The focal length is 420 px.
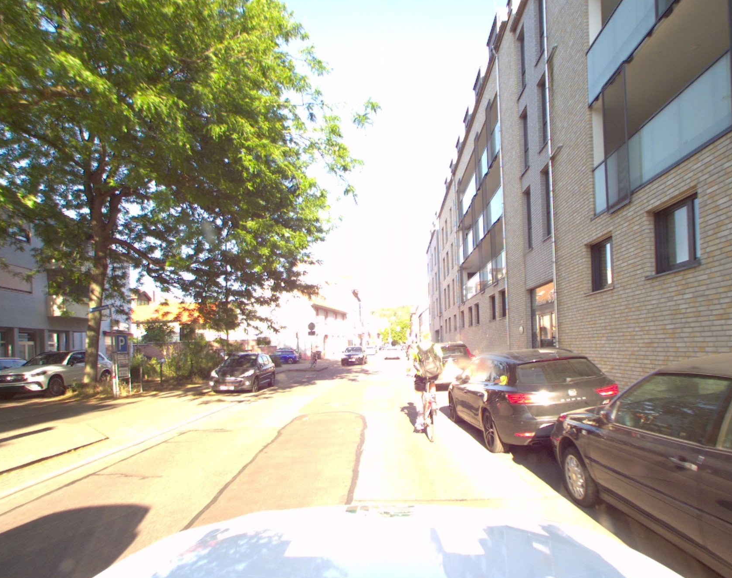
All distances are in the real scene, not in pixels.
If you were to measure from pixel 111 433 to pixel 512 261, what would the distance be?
14876 millimetres

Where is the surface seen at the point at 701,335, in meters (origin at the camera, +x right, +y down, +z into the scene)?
(5.35, 0.74, 6.59)

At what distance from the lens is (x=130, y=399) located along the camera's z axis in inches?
527

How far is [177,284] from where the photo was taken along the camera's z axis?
68.1ft

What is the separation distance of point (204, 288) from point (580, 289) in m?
15.9

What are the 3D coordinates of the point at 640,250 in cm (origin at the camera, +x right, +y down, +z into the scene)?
(541, -72, 836)

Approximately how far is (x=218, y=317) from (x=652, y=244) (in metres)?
17.8

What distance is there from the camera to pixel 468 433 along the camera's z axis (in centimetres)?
724

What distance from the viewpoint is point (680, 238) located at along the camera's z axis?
25.0 ft

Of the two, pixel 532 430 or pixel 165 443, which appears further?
pixel 165 443

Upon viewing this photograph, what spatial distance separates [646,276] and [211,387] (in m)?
14.7

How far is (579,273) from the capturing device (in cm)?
1105

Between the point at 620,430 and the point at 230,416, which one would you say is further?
the point at 230,416

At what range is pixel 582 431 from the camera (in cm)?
361

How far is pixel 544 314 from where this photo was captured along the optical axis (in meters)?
14.0

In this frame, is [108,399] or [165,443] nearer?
[165,443]

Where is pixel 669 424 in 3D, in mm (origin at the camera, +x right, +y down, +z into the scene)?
(2044, 903, 2711)

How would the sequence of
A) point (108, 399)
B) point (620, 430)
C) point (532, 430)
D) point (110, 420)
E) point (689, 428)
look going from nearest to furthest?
1. point (689, 428)
2. point (620, 430)
3. point (532, 430)
4. point (110, 420)
5. point (108, 399)

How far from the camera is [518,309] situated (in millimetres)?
16524

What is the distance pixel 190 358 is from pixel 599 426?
23671 mm

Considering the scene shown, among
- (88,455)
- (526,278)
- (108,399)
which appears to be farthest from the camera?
(526,278)

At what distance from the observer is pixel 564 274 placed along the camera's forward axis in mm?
12069

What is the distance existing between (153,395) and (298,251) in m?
7.23
